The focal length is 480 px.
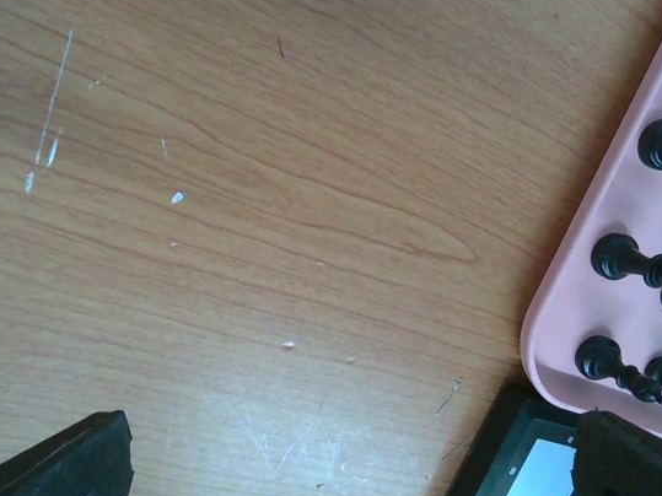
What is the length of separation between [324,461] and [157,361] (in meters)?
0.075

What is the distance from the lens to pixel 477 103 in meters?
0.164

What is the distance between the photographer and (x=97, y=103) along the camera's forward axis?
0.139m

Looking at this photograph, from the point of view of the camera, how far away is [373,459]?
189 mm

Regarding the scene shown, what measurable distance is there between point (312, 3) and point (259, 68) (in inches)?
0.98

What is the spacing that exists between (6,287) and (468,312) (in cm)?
15.5

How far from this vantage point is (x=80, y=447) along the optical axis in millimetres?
77

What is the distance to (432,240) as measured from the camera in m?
0.172

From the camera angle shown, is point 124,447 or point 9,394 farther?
point 9,394

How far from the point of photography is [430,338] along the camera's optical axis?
0.596 feet

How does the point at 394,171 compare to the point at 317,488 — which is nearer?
the point at 394,171

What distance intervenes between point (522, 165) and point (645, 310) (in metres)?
0.089

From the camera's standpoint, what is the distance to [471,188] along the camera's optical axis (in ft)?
0.561

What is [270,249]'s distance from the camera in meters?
0.160

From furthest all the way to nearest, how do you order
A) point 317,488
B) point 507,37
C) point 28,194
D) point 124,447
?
point 317,488
point 507,37
point 28,194
point 124,447

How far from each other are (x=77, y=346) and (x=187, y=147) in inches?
2.83

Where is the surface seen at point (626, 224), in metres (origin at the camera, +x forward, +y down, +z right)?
(0.184, -0.009, 0.117)

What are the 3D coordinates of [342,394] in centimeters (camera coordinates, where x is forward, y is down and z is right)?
(17.9, 5.5, 0.4)

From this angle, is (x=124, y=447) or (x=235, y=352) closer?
(x=124, y=447)

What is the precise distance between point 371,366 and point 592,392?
10.0 cm

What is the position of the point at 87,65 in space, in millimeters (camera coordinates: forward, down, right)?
(136, -50, -67)

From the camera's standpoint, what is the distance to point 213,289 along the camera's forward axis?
0.158 metres

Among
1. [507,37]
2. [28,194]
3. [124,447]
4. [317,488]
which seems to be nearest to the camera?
[124,447]
